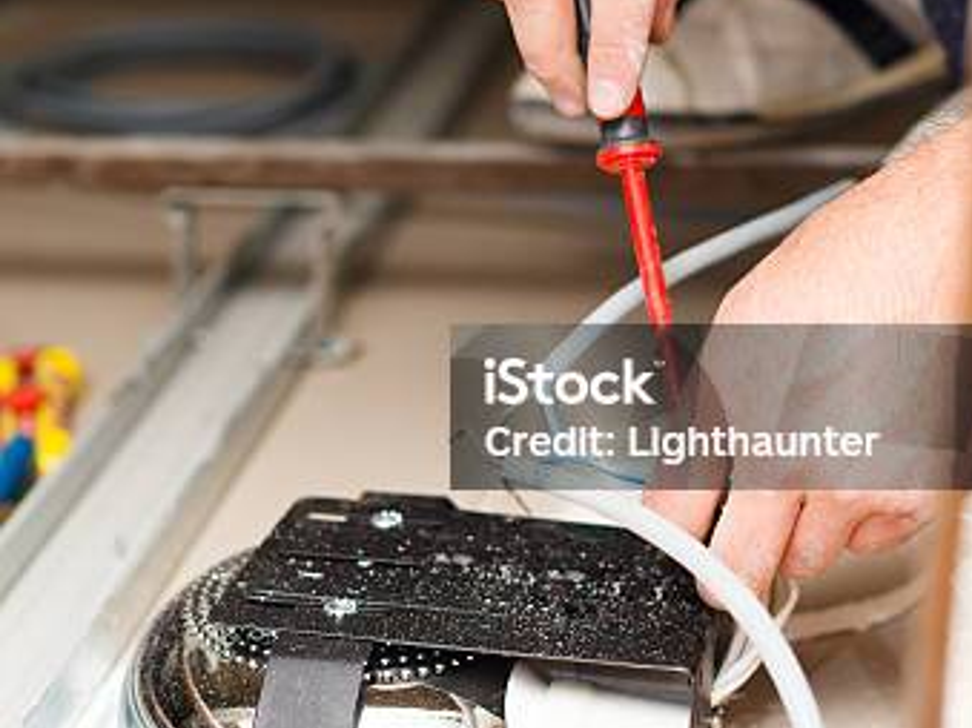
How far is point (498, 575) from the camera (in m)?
0.84
